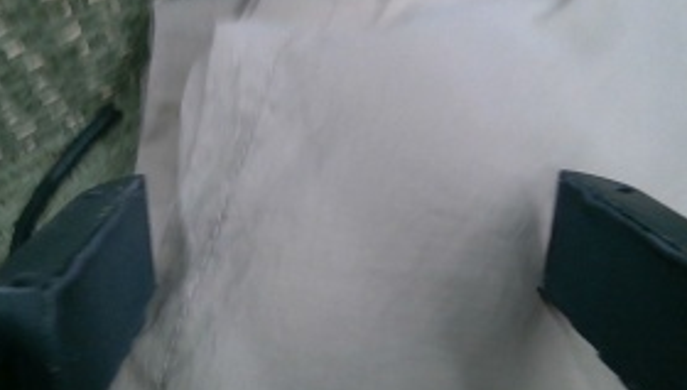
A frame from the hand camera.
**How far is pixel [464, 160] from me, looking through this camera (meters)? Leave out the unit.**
0.122

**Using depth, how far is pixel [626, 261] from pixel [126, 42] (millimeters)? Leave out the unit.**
145

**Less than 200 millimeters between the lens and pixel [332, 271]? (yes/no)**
yes

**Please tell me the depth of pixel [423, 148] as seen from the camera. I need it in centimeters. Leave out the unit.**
12.1

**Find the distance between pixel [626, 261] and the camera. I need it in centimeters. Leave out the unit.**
8.0

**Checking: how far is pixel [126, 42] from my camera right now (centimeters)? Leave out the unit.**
15.8

